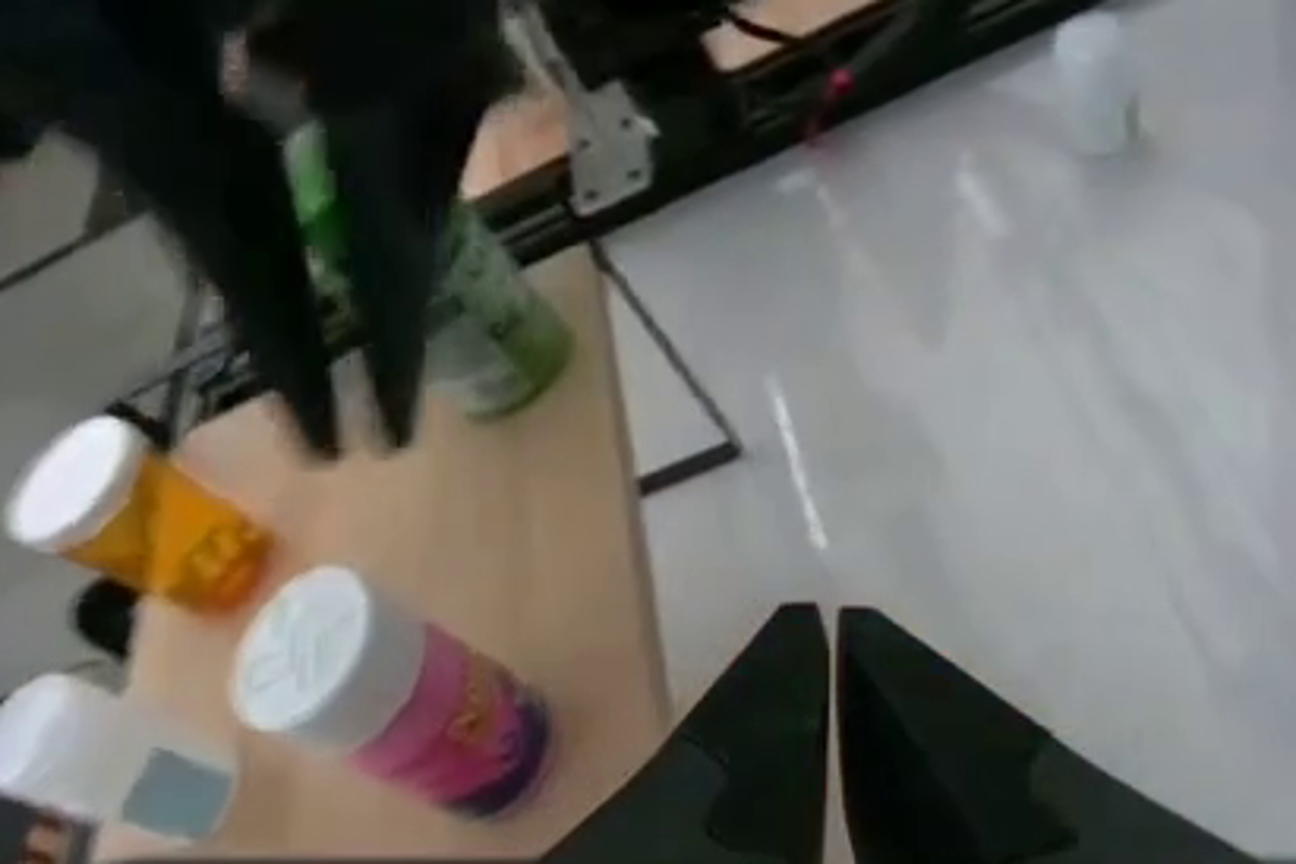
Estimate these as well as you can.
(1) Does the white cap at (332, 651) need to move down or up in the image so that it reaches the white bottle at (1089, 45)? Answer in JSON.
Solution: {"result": "up"}
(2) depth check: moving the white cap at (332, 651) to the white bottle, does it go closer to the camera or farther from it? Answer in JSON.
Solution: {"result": "farther"}
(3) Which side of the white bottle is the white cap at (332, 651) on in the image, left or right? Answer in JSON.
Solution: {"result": "left"}
